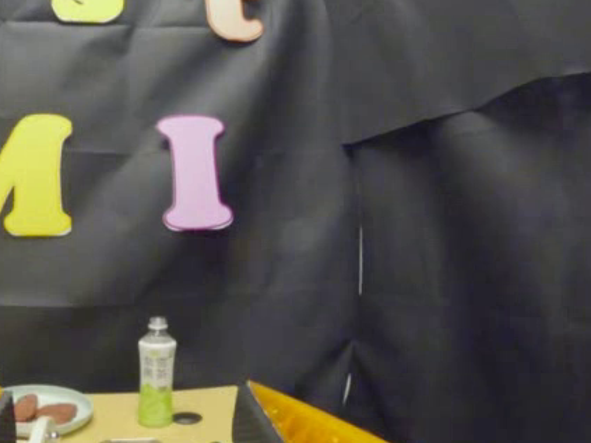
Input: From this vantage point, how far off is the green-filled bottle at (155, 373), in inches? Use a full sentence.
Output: The estimated depth of the green-filled bottle at (155, 373) from the camera is 24.9 in.
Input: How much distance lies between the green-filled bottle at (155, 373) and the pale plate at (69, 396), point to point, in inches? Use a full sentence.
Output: A straight line from the green-filled bottle at (155, 373) to the pale plate at (69, 396) would be 7.9 in long.
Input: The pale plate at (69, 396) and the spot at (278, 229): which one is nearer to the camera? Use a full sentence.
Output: Of the pale plate at (69, 396) and the spot at (278, 229), the one in front from the camera's view is the pale plate at (69, 396).
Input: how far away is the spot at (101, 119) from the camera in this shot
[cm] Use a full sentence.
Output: The z-distance from the camera to the spot at (101, 119) is 93.6 cm.
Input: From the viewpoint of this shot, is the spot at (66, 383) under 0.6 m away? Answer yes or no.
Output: No
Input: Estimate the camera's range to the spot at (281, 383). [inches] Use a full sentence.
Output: From the lens, the spot at (281, 383) is about 42.0 in away.
